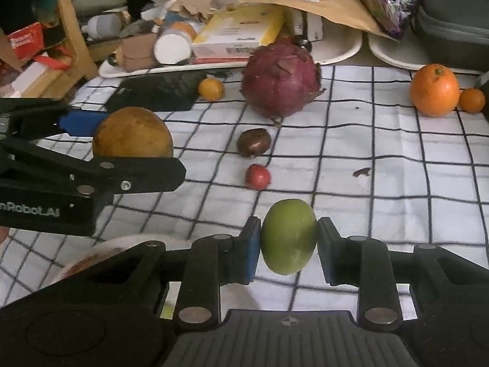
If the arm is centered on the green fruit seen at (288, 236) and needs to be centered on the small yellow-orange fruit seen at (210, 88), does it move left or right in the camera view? Left
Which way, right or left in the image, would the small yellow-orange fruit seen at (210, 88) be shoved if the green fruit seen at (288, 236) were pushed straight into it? Left
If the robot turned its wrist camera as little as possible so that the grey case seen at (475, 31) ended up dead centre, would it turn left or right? Right
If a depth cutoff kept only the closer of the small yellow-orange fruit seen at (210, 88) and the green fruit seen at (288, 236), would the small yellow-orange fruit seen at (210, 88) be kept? No
